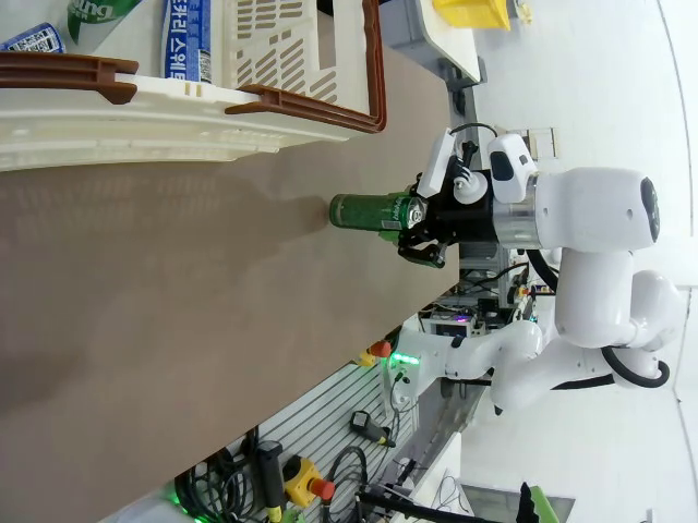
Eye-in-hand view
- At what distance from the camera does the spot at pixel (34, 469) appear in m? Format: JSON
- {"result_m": 0.176}
